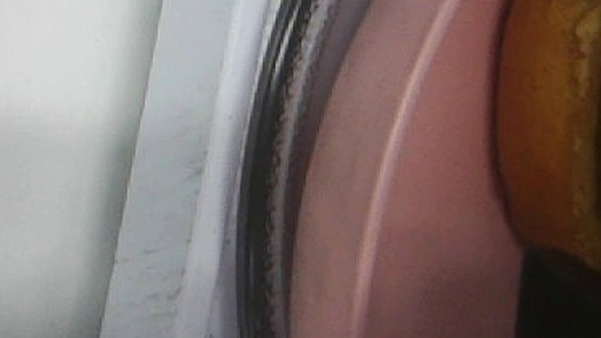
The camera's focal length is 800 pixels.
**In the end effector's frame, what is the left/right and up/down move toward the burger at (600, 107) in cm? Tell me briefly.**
I'd say 8.2 centimeters to the right and 0.8 centimeters up.

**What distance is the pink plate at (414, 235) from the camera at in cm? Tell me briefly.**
Close to 19.4 centimeters.

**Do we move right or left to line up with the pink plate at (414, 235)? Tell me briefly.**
The answer is right.

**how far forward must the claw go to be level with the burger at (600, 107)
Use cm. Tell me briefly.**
6.6 centimeters from the fingertips.

